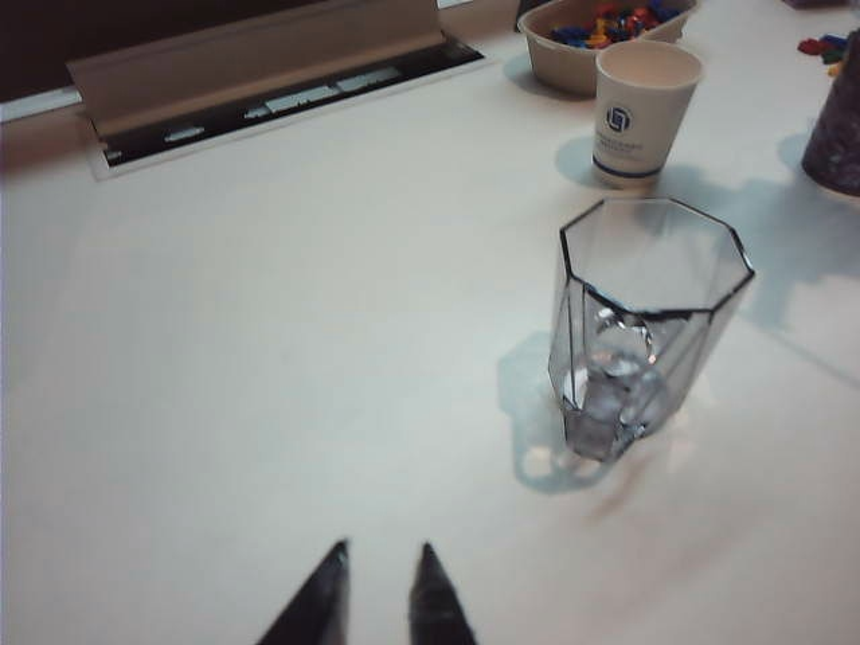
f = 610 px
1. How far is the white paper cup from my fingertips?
397 millimetres
